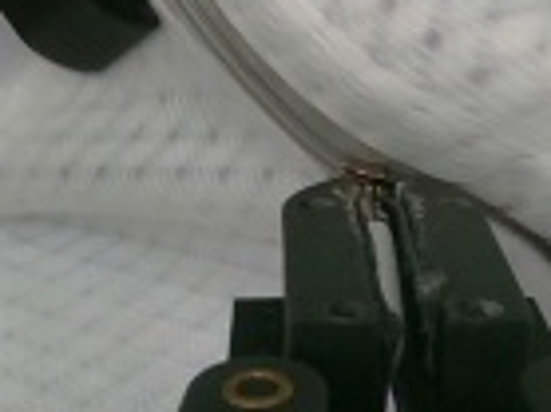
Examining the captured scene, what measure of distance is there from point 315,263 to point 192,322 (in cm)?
6.1

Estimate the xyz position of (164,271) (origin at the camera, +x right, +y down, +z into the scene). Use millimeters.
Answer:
(-19, 12, 152)

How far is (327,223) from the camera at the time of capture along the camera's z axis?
95 mm

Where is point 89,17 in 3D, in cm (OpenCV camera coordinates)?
(-2.6, -2.6, 12.1)

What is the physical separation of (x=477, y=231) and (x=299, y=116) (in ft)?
0.111

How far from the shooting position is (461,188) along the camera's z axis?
11.1 centimetres

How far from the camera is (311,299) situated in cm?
8.0

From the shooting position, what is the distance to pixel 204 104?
14.2 centimetres

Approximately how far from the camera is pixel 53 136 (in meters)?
0.161

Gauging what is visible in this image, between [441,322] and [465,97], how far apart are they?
4.4 centimetres

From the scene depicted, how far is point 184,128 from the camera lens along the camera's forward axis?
0.472 feet

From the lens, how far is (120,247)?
0.159 metres

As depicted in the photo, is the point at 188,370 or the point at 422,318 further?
the point at 188,370

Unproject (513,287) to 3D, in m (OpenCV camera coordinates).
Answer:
(0.023, 0.008, 0.080)

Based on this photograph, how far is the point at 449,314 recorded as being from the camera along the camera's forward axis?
7.6 centimetres

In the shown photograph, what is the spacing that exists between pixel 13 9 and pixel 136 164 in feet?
0.105

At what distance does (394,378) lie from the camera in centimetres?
8.9

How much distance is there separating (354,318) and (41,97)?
0.343 ft
